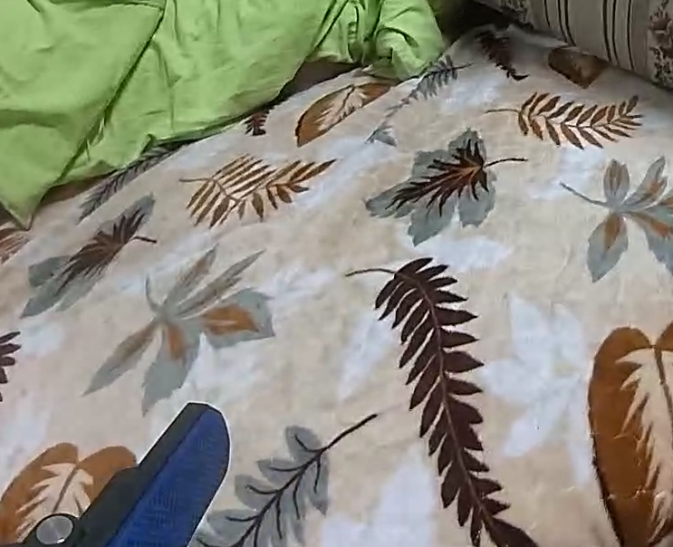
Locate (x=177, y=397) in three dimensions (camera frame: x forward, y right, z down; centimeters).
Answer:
(36.0, -11.0, 8.2)

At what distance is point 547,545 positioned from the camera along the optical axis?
23.5 cm

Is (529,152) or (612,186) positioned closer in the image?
(612,186)

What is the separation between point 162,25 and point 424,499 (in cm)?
68.9

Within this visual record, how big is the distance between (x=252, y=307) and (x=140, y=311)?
0.105 metres

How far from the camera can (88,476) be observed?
0.316m

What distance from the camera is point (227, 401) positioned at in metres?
0.345

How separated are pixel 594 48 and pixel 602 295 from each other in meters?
0.441

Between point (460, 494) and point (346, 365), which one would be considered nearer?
point (460, 494)

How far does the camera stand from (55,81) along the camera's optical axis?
0.613 meters

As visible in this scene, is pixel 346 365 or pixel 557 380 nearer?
pixel 557 380

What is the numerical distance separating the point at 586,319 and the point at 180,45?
2.063ft

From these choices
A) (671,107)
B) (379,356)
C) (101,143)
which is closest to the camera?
(379,356)

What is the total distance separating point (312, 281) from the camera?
422mm

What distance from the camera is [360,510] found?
10.44 inches

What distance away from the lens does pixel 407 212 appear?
0.463 m

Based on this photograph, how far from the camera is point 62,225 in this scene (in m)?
0.595

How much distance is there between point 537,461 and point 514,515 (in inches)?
1.28

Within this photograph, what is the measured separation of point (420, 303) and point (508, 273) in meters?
0.064

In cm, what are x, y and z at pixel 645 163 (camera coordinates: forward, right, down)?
(44.2, 27.7, -10.0)

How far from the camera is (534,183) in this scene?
455 millimetres

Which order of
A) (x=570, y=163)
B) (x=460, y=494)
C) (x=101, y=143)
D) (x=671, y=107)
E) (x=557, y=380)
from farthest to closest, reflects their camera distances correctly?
(x=101, y=143) → (x=671, y=107) → (x=570, y=163) → (x=557, y=380) → (x=460, y=494)

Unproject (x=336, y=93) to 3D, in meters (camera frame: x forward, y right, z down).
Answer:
(0.721, -0.006, -0.238)
